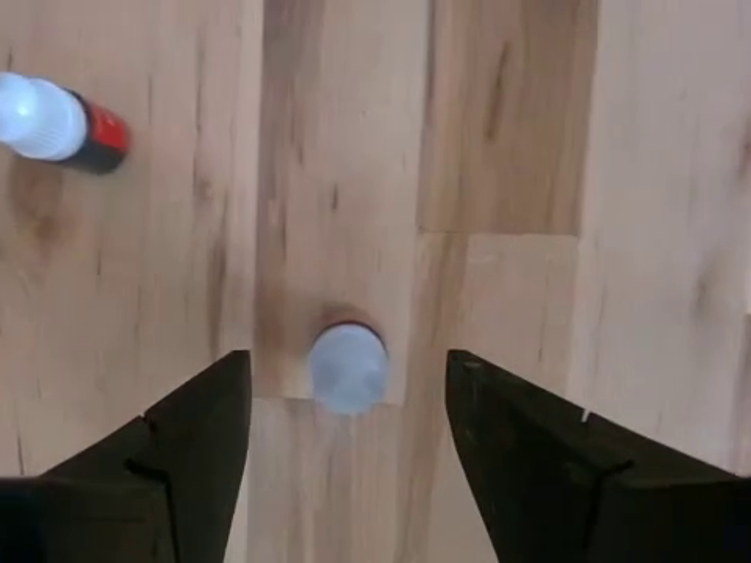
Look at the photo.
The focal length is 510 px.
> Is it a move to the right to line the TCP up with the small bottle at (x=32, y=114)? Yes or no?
no
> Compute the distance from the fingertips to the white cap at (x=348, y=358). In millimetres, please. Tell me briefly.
That's about 4 mm.
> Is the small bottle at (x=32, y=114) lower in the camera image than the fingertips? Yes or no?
No.
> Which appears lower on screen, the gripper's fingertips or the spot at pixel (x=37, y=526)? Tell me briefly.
The spot at pixel (x=37, y=526) is lower in the frame.
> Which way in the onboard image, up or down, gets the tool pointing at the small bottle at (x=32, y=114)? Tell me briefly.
Up, toward the small bottle at (x=32, y=114).
